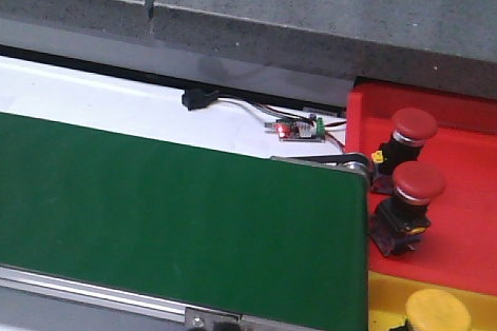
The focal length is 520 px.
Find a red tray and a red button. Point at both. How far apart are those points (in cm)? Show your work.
Red tray: pixel (483, 245), depth ≈ 44.4 cm
Red button: pixel (414, 123), depth ≈ 43.0 cm
Gap across the image ≈ 11.9 cm
Depth gap = 44.4 - 43.0 = 1.4 cm
Straight-line distance = sqrt(gap across the image^2 + depth gap^2) = sqrt(11.9^2 + 1.4^2) = 12.0 cm
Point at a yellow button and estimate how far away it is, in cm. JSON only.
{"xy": [439, 318], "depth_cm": 30.6}
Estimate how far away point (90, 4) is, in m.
0.537
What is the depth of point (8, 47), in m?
0.623
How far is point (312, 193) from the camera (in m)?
0.385
